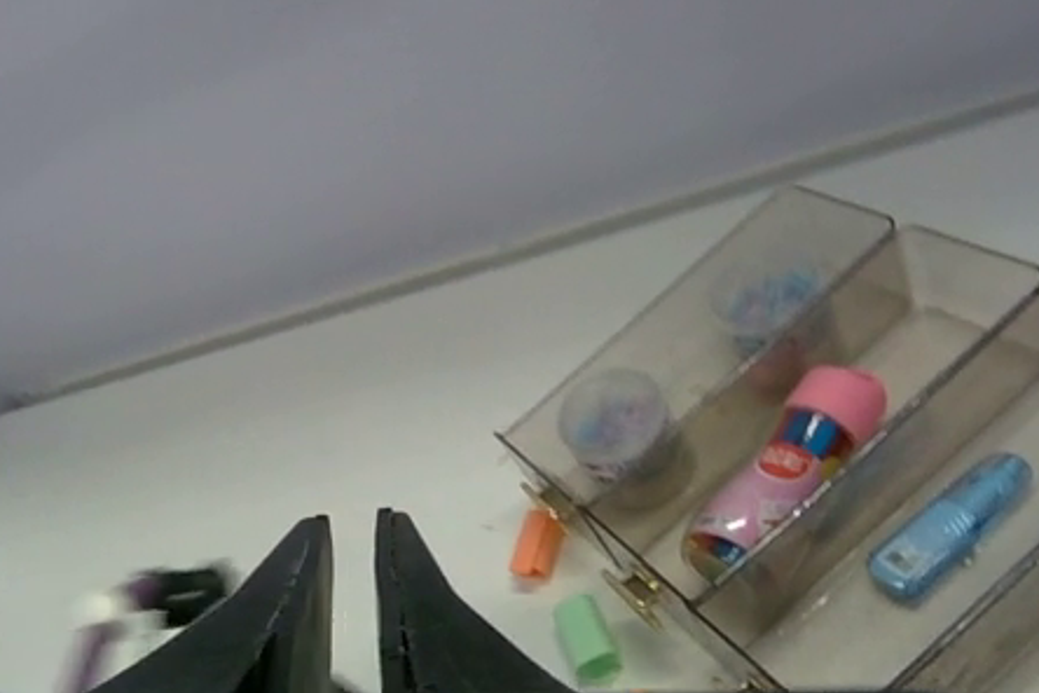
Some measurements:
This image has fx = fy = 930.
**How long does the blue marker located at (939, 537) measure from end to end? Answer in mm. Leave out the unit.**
88

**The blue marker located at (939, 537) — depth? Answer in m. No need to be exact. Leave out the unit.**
0.41

